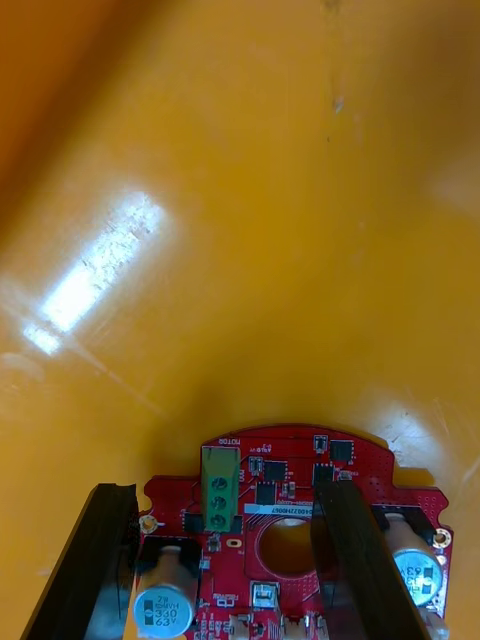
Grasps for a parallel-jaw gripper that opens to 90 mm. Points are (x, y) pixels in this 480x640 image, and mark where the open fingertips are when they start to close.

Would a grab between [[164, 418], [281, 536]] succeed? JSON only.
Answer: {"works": true}

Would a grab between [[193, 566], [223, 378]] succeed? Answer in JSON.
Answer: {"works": false, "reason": "blocked"}

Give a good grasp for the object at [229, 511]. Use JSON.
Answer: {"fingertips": [[167, 479], [280, 478]]}

